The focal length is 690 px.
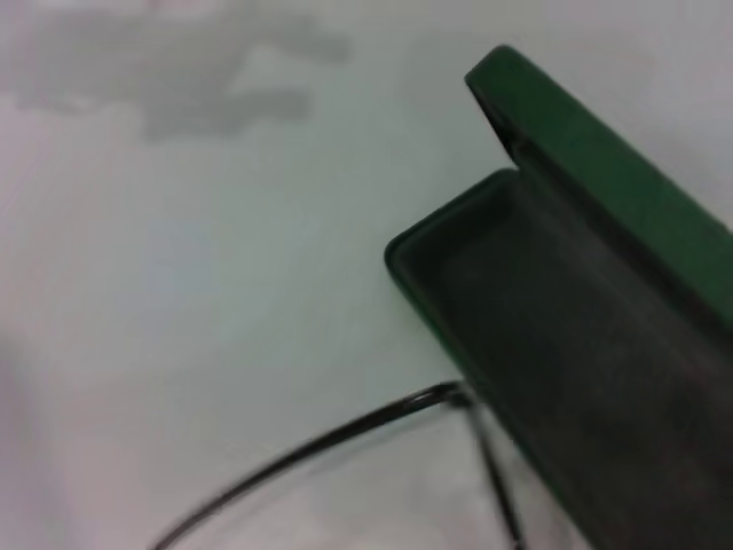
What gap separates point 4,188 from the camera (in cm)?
33.1

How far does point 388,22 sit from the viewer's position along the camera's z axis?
1.019 feet
